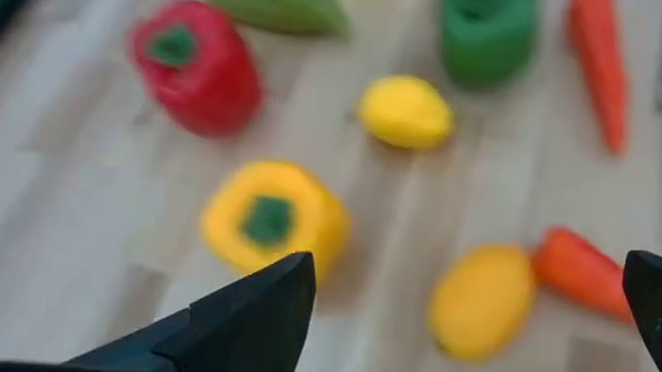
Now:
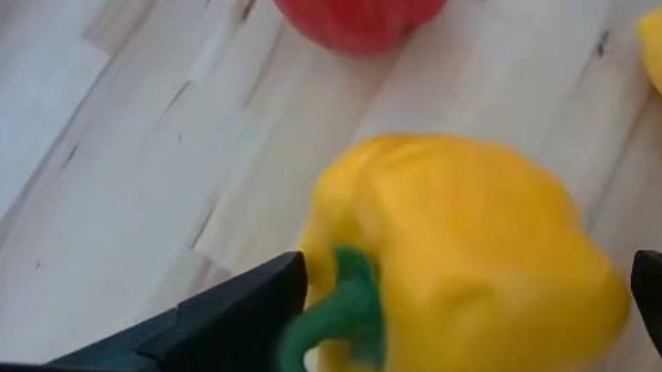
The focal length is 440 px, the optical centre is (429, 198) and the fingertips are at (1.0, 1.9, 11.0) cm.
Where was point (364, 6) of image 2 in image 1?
[218, 111]
